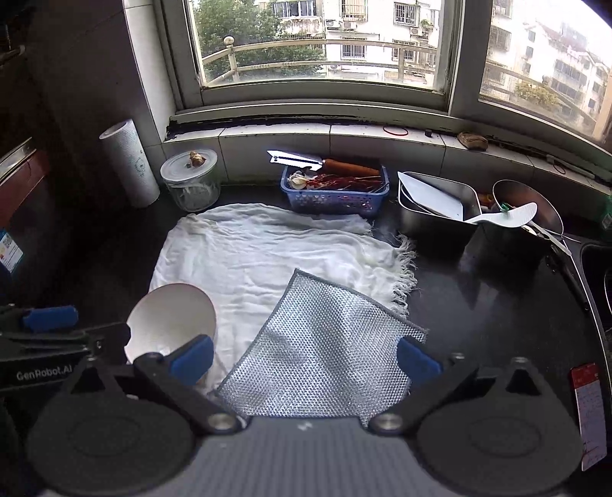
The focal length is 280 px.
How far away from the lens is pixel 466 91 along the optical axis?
373mm

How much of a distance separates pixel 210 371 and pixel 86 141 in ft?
1.759

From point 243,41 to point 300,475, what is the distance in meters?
0.608

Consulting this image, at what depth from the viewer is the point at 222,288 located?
37.3 cm

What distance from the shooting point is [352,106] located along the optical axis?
0.435m

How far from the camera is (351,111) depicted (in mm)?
444

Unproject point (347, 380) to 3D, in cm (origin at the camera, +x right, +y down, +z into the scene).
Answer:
(4.5, 11.9, 28.7)

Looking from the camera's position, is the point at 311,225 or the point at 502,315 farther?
the point at 311,225

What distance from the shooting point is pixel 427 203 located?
1.237ft

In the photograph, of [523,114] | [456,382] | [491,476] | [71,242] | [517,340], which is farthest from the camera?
[71,242]

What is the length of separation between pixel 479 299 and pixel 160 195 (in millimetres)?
606

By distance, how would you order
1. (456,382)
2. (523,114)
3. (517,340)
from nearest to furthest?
(456,382)
(517,340)
(523,114)

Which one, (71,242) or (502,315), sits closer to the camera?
(502,315)

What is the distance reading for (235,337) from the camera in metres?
0.327

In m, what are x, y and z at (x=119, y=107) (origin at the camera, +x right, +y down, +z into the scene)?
(-0.352, -0.307, 0.390)

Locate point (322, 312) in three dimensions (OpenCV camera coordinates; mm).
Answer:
(20, 52, 341)

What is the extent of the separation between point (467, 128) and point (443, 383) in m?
0.522

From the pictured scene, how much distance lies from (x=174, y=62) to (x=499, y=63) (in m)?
0.632

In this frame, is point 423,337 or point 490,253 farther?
point 490,253

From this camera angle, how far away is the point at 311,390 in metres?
0.283

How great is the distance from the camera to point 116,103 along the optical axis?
1.255ft

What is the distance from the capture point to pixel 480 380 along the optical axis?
0.230ft

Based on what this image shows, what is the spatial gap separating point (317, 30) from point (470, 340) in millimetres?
560
